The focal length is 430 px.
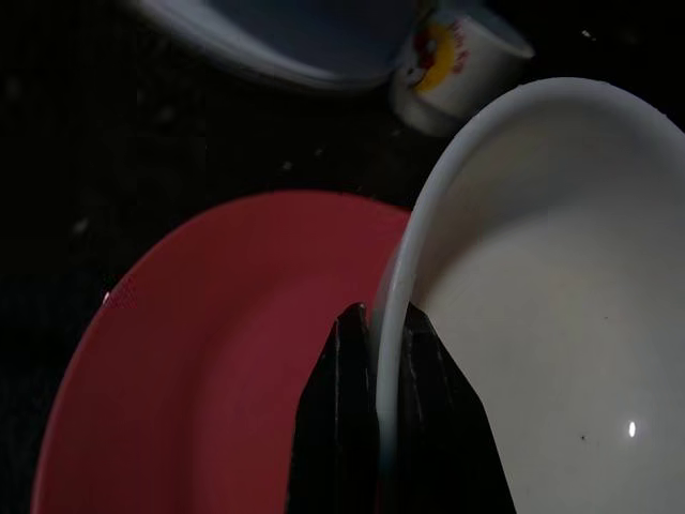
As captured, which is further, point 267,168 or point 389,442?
point 267,168

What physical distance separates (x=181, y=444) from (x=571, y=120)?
150 millimetres

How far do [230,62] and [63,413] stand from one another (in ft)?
0.742

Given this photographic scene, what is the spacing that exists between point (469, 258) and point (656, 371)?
7.5 cm

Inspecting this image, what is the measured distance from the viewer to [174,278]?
0.512ft

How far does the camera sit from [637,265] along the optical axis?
138mm

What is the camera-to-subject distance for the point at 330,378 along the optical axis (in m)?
0.072

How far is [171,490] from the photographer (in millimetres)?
134

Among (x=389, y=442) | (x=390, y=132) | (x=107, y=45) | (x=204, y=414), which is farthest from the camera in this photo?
(x=390, y=132)

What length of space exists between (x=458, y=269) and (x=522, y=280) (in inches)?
0.99

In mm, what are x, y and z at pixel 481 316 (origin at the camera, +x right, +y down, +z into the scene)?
(40, 20, 126)

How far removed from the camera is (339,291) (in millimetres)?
203

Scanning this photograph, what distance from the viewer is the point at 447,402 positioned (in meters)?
0.068

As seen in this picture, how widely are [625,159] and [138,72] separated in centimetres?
23.3

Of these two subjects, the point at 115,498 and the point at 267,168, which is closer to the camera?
the point at 115,498

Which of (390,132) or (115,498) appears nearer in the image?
(115,498)

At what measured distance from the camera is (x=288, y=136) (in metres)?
0.262

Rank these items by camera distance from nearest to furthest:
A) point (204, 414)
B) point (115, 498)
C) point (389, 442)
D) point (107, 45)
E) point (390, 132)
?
1. point (389, 442)
2. point (115, 498)
3. point (204, 414)
4. point (107, 45)
5. point (390, 132)

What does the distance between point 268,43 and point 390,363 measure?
26.0cm

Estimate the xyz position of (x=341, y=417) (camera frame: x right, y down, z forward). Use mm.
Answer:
(0, 26, 66)

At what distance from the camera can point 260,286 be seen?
183mm

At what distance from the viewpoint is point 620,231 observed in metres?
0.135

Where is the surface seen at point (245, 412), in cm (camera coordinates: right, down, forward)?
(-3.6, 6.1, 15.8)
